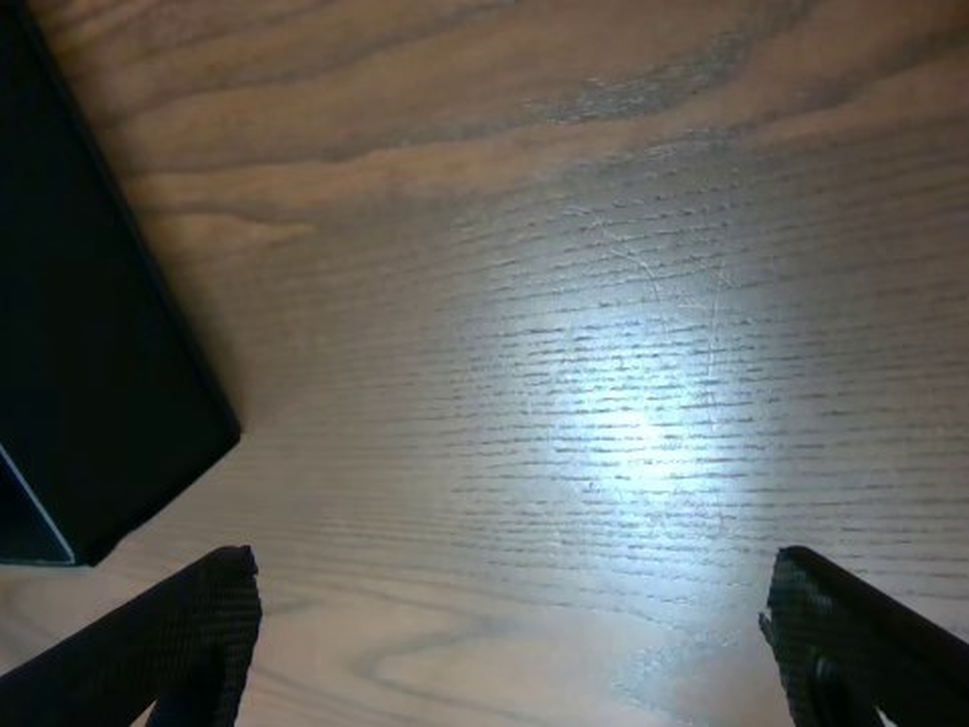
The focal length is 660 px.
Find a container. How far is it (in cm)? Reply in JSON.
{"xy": [11, 303], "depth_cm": 21.1}
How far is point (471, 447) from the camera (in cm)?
24.4
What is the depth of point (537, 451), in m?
0.234
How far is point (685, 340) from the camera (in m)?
0.196
